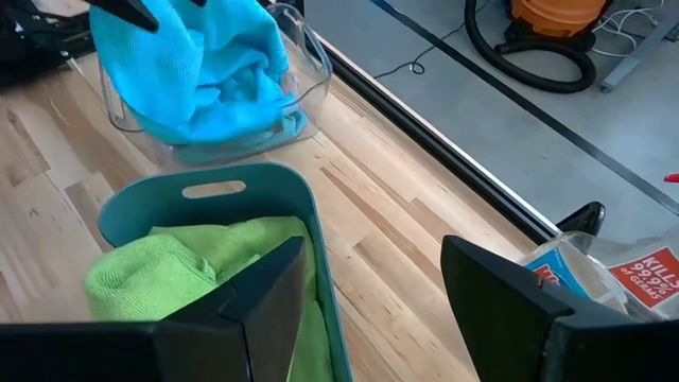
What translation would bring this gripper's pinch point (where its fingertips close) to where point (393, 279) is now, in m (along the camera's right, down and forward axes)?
(0.045, 0.087, 0.299)

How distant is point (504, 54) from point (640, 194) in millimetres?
995

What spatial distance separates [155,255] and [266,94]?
0.218m

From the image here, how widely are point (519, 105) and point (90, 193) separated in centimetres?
186.9

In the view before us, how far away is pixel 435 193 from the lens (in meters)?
0.472

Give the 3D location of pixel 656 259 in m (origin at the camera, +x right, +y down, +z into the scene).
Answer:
(0.221, 0.049, 0.242)

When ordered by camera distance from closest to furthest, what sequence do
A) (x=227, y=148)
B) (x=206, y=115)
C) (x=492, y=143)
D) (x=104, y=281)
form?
(x=104, y=281)
(x=206, y=115)
(x=227, y=148)
(x=492, y=143)

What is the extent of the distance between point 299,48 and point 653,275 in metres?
0.551

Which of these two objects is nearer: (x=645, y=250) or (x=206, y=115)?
(x=645, y=250)

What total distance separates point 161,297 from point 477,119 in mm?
1707

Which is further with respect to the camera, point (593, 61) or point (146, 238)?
point (593, 61)

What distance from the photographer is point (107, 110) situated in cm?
49.4

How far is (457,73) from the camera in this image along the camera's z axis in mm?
1853

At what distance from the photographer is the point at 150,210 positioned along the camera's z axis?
330mm

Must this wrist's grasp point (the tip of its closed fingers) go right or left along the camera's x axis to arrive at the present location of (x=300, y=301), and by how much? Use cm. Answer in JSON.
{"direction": "left", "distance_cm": 2.3}

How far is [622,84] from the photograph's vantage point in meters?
1.927

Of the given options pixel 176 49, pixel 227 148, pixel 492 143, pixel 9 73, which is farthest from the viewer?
pixel 492 143

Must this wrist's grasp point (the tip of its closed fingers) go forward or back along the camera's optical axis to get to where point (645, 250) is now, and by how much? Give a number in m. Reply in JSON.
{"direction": "forward", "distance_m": 0.140}

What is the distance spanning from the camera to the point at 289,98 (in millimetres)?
421

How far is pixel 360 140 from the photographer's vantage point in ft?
1.660

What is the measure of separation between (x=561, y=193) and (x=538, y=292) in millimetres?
1718

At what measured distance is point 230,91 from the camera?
1.294 feet

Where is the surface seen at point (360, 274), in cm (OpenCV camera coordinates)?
(1.6, 9.9, 40.7)

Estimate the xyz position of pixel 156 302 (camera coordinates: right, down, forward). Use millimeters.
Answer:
(-132, 78, 236)

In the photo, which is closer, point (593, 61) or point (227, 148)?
point (227, 148)

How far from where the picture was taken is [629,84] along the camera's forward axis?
1932 millimetres

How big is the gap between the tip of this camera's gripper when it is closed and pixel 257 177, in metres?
0.256
